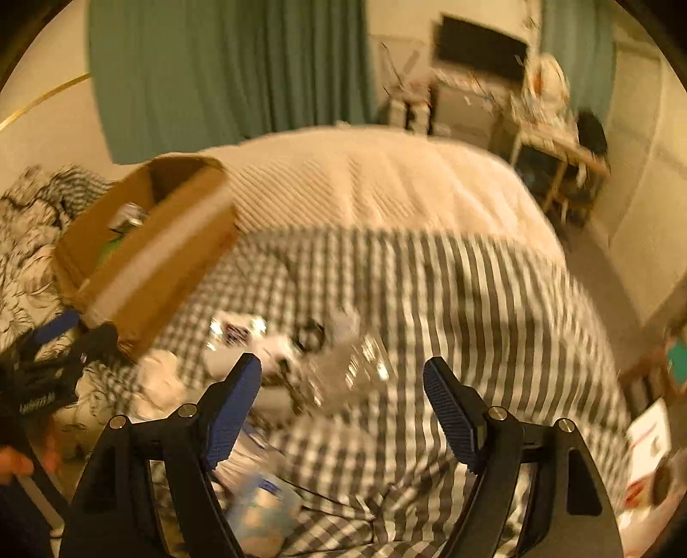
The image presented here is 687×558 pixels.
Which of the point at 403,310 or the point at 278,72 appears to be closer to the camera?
the point at 403,310

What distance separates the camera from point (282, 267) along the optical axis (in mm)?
350

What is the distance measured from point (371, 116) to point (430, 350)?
7.012 ft

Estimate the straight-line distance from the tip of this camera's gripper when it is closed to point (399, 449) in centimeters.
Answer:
14.6

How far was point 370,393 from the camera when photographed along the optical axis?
0.836 feet

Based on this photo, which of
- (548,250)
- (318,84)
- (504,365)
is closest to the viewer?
(504,365)

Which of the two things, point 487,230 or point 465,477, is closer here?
point 465,477

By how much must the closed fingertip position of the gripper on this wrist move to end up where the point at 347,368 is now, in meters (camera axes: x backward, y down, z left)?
(-0.145, 0.051, -0.005)

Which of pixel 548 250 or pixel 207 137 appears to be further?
pixel 207 137

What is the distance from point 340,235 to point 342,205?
76mm

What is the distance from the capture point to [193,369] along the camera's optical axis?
270 mm

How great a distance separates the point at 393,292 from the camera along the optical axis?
0.30 meters

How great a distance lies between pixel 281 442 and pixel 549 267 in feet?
1.22

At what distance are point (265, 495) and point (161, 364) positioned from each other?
0.20 meters

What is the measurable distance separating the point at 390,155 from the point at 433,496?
523 mm

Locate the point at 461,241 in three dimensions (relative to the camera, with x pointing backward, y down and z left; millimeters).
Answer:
(-313, -59, -155)

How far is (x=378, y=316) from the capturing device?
0.29 metres

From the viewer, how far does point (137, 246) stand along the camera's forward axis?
0.23 m

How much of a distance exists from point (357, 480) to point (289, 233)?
1.072 feet

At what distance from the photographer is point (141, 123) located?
0.85 metres

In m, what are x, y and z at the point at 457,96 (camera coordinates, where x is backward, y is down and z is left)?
(-1.449, -1.417, -0.865)

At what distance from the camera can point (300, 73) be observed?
1509mm

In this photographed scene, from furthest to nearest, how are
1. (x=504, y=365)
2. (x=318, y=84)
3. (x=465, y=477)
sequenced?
(x=318, y=84) → (x=504, y=365) → (x=465, y=477)

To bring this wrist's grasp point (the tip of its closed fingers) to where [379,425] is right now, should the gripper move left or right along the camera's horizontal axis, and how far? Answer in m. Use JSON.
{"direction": "right", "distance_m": 0.035}

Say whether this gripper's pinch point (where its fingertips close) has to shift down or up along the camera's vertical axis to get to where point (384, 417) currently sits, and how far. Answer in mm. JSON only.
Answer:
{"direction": "down", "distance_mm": 91}

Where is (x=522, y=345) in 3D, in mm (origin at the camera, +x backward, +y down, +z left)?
(-213, 57, -178)

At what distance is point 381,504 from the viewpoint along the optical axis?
172 mm
